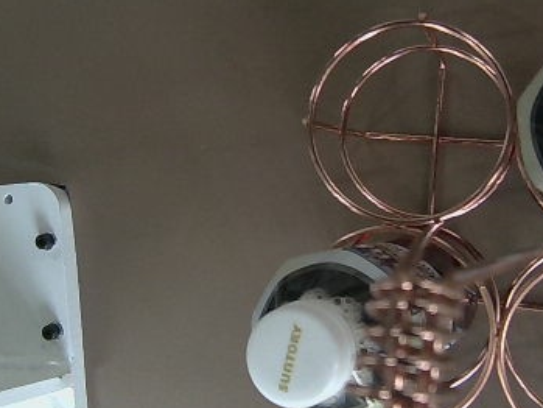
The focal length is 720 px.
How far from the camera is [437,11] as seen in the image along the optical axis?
1.369 ft

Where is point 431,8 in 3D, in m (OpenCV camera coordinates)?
(0.093, -0.114, 0.418)

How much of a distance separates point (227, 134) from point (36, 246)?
0.16 metres

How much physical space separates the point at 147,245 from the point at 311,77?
0.513 feet

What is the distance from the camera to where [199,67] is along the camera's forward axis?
1.537ft

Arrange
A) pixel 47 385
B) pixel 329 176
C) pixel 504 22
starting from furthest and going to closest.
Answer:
pixel 47 385
pixel 329 176
pixel 504 22

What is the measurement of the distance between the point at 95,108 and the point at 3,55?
8.5 cm

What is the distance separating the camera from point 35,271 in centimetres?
50.9

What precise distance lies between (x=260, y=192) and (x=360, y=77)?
95mm

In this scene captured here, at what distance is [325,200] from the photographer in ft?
1.45

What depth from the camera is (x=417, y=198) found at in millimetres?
424

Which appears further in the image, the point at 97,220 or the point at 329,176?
the point at 97,220

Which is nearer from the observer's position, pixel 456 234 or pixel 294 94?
pixel 456 234

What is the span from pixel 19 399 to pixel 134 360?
7.6cm

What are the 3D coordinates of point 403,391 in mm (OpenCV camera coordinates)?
(48, 68, 263)

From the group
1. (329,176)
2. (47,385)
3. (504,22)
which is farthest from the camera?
(47,385)

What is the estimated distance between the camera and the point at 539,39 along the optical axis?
1.309 ft

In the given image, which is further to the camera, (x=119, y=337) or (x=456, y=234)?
(x=119, y=337)

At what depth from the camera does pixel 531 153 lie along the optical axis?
258 mm

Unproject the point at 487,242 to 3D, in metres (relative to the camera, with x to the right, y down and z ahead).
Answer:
(0.124, 0.022, 0.411)

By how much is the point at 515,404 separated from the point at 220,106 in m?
0.25

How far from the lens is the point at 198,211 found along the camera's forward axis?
47.2 cm

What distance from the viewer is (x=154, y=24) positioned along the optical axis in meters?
0.48
